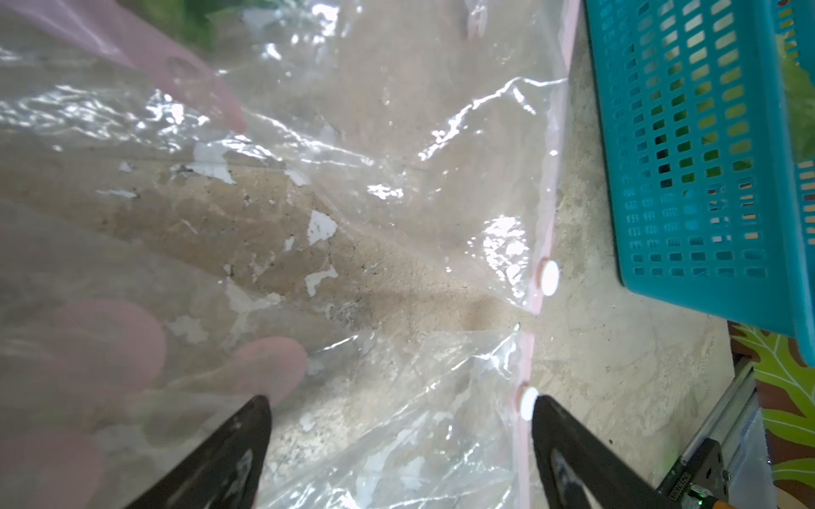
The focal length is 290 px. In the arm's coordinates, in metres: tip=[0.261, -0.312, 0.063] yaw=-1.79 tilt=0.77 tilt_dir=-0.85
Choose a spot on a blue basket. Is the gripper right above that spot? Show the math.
Blue basket: at (711, 193)
Going straight down, the gripper lands at: (354, 374)
Error right in the image ≈ 0.220 m
Error up in the image ≈ 0.097 m
Image right, in the arm's axes = (cos(yaw), sin(yaw)) = (cos(-1.79), sin(-1.79)) = (-0.217, -0.976)
Image up, in the arm's axes = (-sin(yaw), cos(yaw)) = (0.976, -0.217)
Move = error right × image right + error up × image up = 0.220 × (-0.217, -0.976) + 0.097 × (0.976, -0.217) = (0.047, -0.236) m
Goal = tip + move = (0.261, -0.312) + (0.047, -0.236) = (0.308, -0.548) m
Length of the move = √(0.047² + (-0.236)²) = 0.241 m
Lined up (within 0.02 m)? 0.241 ≥ 0.02, so no
